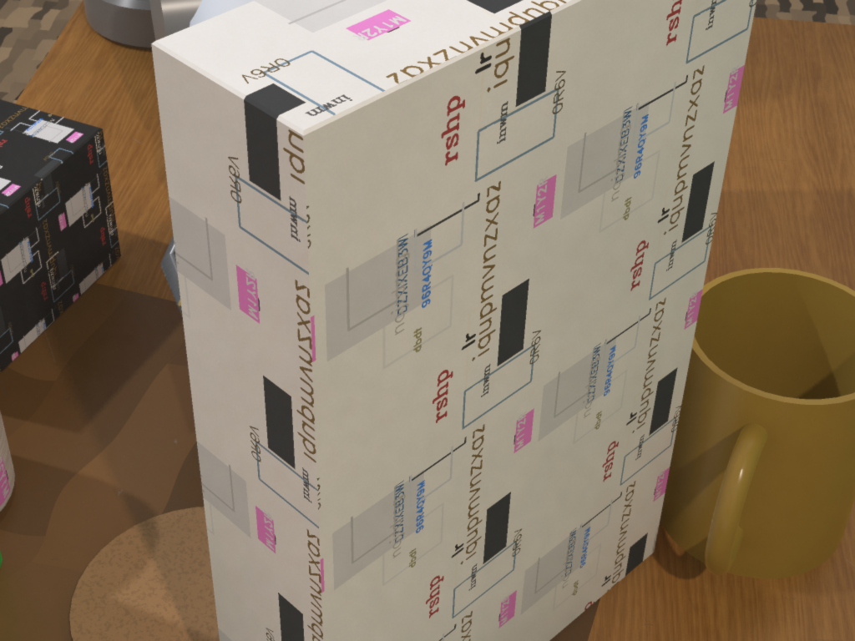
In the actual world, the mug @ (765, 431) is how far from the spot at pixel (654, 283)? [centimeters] 9.7 cm
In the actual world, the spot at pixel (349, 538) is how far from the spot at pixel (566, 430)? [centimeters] 10.3 cm
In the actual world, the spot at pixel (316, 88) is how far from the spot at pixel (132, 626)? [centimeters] 30.6 cm
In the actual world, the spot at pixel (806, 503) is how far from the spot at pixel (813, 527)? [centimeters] 1.8 cm
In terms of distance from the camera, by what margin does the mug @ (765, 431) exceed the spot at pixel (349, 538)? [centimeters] 12.6 cm
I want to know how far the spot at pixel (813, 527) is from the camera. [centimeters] 58.6 cm
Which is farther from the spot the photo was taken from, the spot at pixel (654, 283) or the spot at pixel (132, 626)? the spot at pixel (132, 626)
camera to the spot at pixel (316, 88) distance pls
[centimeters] 33.8 cm
